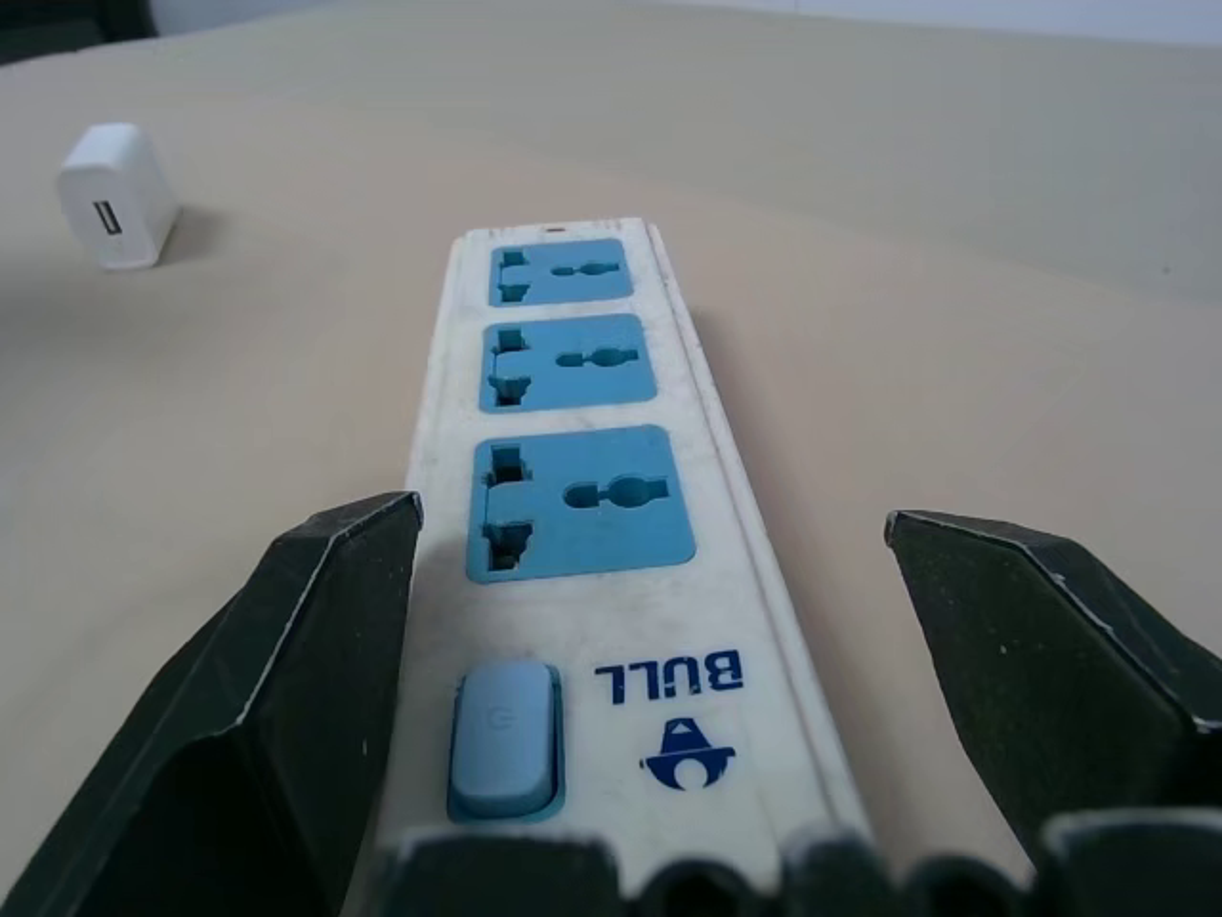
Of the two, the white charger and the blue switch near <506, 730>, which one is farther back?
The white charger is further.
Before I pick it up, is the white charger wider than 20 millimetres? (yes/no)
Yes.
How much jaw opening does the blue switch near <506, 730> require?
Approximately 11 millimetres.
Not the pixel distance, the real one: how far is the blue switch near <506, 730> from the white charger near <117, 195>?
The distance is about 254 millimetres.
